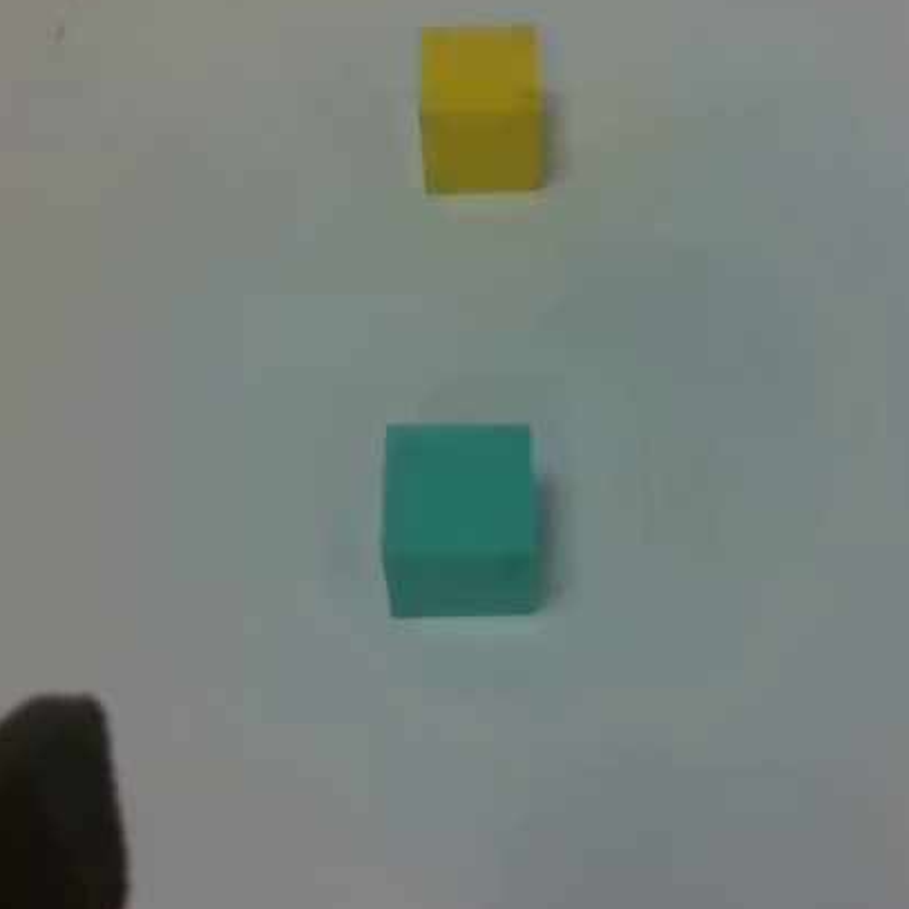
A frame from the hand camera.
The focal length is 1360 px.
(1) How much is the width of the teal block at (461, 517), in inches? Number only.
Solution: 1.6
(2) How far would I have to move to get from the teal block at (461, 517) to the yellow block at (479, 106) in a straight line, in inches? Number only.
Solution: 6.1
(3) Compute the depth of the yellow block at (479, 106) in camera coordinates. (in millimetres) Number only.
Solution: 445
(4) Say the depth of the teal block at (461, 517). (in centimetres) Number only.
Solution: 35.8
